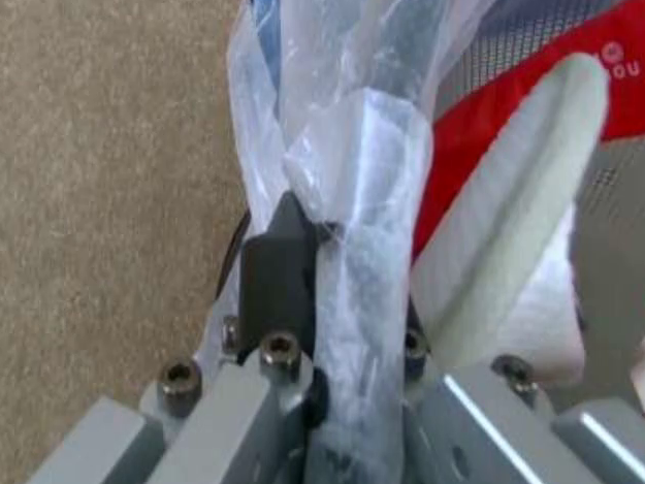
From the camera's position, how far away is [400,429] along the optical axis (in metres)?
0.105

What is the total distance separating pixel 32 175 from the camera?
37.0cm

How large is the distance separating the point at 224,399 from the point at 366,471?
32 millimetres

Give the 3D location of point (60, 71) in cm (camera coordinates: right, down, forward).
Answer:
(-21.6, -10.6, 38.8)

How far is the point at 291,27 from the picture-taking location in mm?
157

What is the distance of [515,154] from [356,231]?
0.061m

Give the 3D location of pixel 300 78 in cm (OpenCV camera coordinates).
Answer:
(-0.7, -3.6, 14.9)

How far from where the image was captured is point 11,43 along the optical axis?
0.379m

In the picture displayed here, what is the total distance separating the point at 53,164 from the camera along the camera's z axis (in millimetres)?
376

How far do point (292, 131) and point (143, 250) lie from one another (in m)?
0.276

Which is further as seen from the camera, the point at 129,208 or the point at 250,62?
the point at 129,208

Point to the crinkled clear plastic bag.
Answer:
[365,163]

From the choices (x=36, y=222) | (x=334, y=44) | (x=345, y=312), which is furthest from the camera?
(x=36, y=222)

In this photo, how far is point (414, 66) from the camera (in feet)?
0.389

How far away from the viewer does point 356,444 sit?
0.335ft

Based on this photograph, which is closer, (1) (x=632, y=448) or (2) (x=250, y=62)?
(1) (x=632, y=448)

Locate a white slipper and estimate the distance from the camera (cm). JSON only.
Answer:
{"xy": [519, 194], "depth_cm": 14.1}

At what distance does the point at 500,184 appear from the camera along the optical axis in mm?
147

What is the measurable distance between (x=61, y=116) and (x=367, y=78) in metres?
0.348
